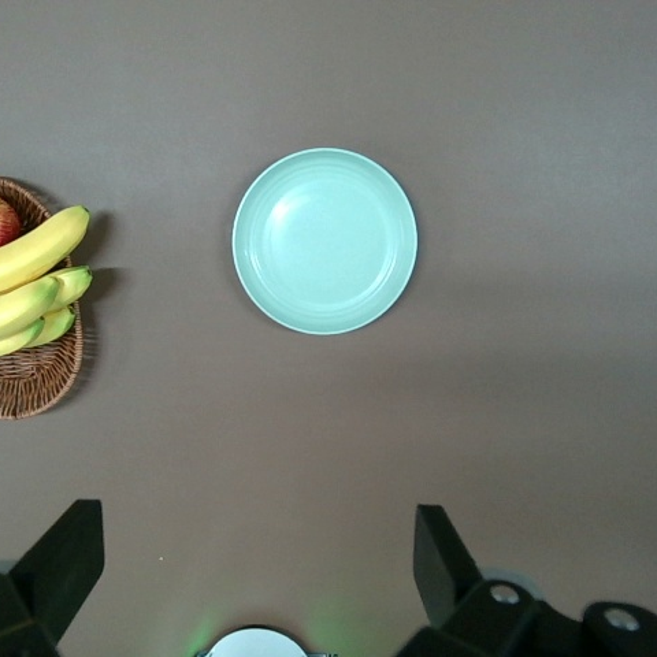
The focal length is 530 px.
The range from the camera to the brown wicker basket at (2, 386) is 63.4 cm.
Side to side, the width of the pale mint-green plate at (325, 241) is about 20.0 cm.
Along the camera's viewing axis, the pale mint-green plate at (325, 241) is 59.2 cm out.
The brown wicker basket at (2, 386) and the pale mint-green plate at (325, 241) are 42.2 cm apart.
